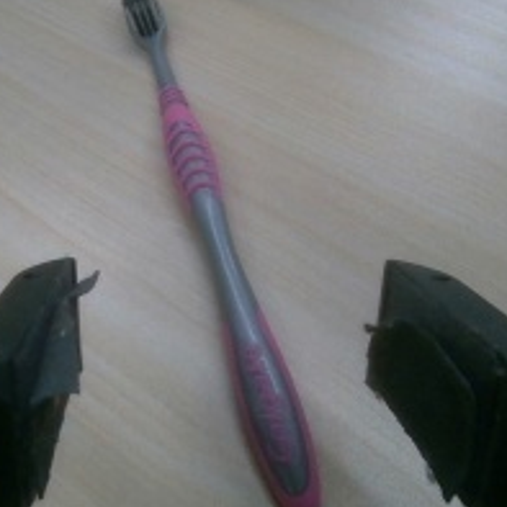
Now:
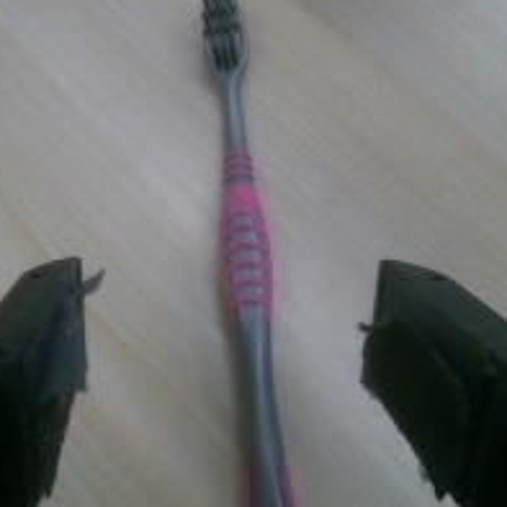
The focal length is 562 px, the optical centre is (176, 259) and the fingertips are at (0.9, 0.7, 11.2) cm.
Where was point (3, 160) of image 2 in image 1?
out of view
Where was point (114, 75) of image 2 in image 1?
[54, 60]
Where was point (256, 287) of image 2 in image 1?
[207, 184]
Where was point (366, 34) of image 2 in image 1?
[265, 0]
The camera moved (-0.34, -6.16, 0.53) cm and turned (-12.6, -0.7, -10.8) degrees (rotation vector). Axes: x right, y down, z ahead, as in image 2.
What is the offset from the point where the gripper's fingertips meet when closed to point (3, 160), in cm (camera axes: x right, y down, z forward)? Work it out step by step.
Match in image 1: out of view, so can't triangulate
Estimated depth ≈ 16.4 cm
Right of the camera = (x - centre x) × depth / focal length = (3 - 176) × 16.4 / 562 = -5.0 cm
Down from the camera = (y - centre y) × depth / focal length = (160 - 259) × 16.4 / 562 = -2.9 cm
From the fingertips = (right, down, depth) - fingertips = (-5.0, -2.9, 16.4) - (0.9, 0.7, 11.2) = (-5.9, -3.6, 5.2) cm
Between the fingers? no
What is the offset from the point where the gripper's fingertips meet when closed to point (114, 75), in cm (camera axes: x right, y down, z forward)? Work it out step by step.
Match in image 1: (54, 60)
Lens distortion: small
Corrected for the turn = (54, 60) rotated by (12.6, 0.7, 10.8) degrees = (104, -114)
Disparity in y = -114 - 75 = -189 px
Pixels from centre = -114 - 259 = -373 px
Depth = (focal length × move down - pixels from centre × move ahead) / disparity = (562 × (-6.16) - (-373) × 0.53) / (-189) = (-3461.92 - (-197.69)) / (-189) = -3264.23 / (-189) = 17.3 cm
Right of the camera = (x - centre x) × depth / focal length = (114 - 176) × 17.3 / 562 = -1.9 cm
Down from the camera = (y - centre y) × depth / focal length = (75 - 259) × 17.3 / 562 = -5.7 cm
From the fingertips = (right, down, depth) - fingertips = (-1.9, -5.7, 17.3) - (0.9, 0.7, 11.2) = (-2.8, -6.4, 6.1) cm
Between the fingers? no
